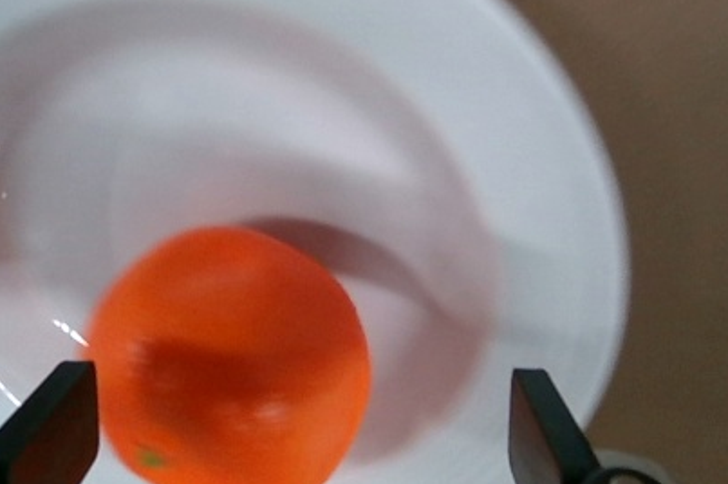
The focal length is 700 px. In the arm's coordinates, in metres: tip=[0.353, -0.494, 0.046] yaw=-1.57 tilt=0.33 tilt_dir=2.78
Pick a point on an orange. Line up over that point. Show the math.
Orange: pixel (230, 371)
Spot straight below the gripper: (304, 405)
Offset right in the picture ~ -0.015 m
Offset up in the picture ~ 0.014 m
Picture right, in the arm's axes = (cos(yaw), sin(yaw)) = (cos(-1.57), sin(-1.57)) = (0.001, -1.000)
Picture up, in the arm's axes = (-sin(yaw), cos(yaw)) = (1.000, 0.001)
Move = offset right * picture right + offset up * picture up = -0.015 * (0.001, -1.000) + 0.014 * (1.000, 0.001) = (0.014, 0.015) m
New position = tip + move = (0.353, -0.494) + (0.014, 0.015) = (0.367, -0.479) m
Length of the move = sqrt(0.014**2 + 0.015**2) = 0.021 m
Lined up already (within 0.02 m)? 0.021 >= 0.02, so no
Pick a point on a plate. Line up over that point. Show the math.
Plate: pixel (217, 6)
Spot straight below the gripper: (304, 405)
Offset right in the picture ~ -0.023 m
Offset up in the picture ~ 0.087 m
Picture right, in the arm's axes = (cos(yaw), sin(yaw)) = (cos(-1.57), sin(-1.57)) = (0.001, -1.000)
Picture up, in the arm's axes = (-sin(yaw), cos(yaw)) = (1.000, 0.001)
Move = offset right * picture right + offset up * picture up = -0.023 * (0.001, -1.000) + 0.087 * (1.000, 0.001) = (0.087, 0.023) m
New position = tip + move = (0.353, -0.494) + (0.087, 0.023) = (0.440, -0.471) m
Length of the move = sqrt(0.087**2 + 0.023**2) = 0.090 m
Lined up already (within 0.02 m)? 0.090 >= 0.02, so no
